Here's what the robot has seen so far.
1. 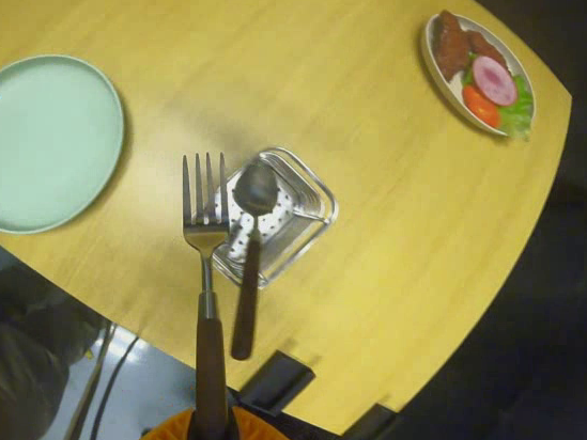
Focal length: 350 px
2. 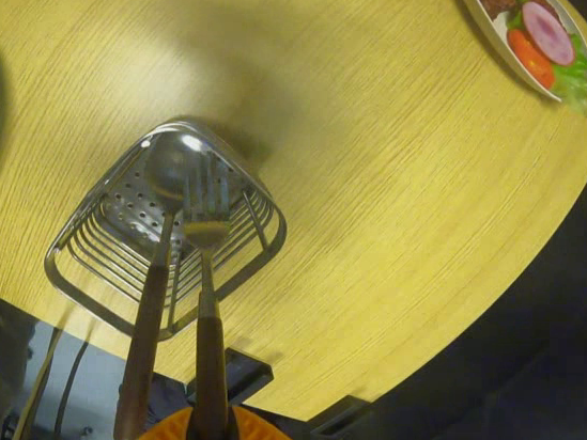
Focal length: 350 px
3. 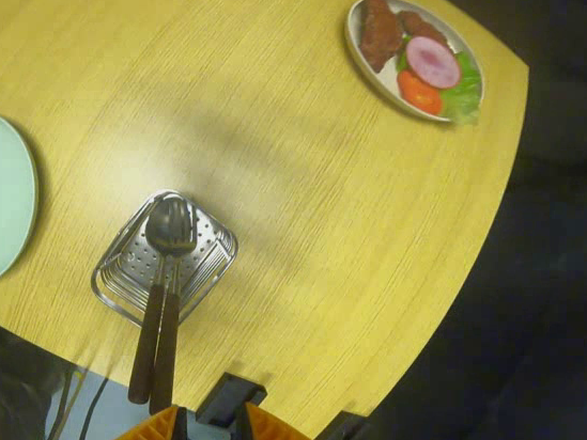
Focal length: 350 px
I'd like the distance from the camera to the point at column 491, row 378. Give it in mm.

486 mm

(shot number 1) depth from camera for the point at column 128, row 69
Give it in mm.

310 mm

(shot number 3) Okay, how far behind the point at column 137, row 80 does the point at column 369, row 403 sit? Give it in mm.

85 mm

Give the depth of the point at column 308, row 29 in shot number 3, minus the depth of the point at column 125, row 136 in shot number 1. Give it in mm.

49 mm

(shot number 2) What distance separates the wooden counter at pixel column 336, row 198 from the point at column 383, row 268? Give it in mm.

84 mm

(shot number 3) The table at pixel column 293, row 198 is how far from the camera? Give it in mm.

353 mm

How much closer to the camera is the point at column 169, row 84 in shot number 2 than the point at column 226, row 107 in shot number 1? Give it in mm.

133 mm

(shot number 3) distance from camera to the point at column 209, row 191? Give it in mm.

329 mm

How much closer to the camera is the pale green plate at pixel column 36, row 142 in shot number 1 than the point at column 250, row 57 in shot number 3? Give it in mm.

58 mm

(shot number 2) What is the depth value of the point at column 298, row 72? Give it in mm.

215 mm

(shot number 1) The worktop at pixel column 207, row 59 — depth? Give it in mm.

329 mm

